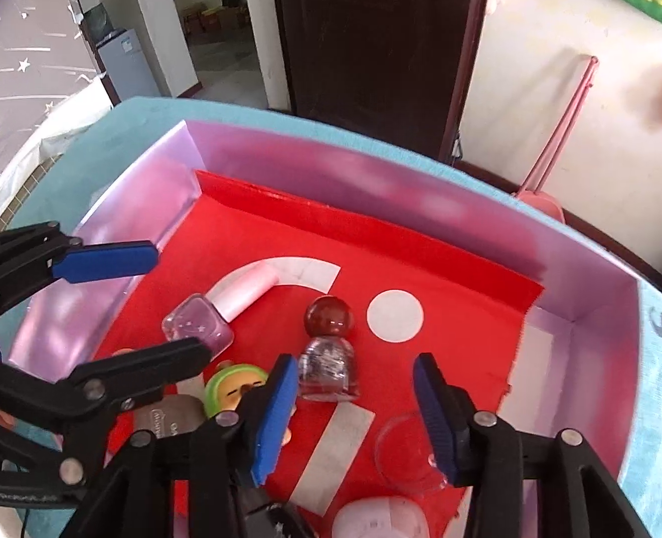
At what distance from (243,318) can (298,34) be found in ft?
3.83

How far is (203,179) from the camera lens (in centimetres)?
21.7

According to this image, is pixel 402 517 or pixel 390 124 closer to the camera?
pixel 402 517

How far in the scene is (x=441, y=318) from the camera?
0.17m

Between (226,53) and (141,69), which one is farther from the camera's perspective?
(226,53)

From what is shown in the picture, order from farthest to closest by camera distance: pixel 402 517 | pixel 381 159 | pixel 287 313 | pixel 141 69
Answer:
pixel 141 69, pixel 287 313, pixel 381 159, pixel 402 517

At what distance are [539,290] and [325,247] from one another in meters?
0.14

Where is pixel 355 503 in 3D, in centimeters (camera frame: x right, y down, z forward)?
(0.9, 11.0, 11.2)

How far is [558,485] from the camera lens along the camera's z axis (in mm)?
40

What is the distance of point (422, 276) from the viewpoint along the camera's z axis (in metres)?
0.18

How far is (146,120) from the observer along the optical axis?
1.148ft

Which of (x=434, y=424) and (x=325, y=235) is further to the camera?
(x=325, y=235)

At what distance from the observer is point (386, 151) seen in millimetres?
247

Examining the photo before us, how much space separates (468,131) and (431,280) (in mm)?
1117

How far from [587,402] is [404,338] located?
0.11 m

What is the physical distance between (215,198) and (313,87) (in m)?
1.10

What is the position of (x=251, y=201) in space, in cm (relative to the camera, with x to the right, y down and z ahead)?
(-5.7, -4.8, 20.9)

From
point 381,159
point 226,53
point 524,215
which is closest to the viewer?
point 524,215

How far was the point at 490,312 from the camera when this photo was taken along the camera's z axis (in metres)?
0.16

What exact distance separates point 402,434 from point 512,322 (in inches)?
3.62

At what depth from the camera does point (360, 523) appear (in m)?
0.10

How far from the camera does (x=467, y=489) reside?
12.0 cm

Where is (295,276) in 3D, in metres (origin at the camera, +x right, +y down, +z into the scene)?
(-0.023, 0.005, 0.194)
